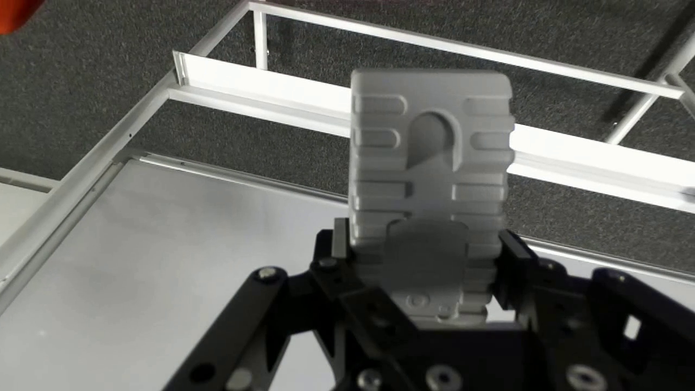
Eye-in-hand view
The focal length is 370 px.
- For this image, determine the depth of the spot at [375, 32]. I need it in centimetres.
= 106.4
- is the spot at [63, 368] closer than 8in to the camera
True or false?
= false
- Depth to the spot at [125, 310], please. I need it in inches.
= 17.6
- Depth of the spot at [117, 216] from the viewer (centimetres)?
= 52.6
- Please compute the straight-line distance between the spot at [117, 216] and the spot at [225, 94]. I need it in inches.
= 13.0
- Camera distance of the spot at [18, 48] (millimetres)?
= 1619
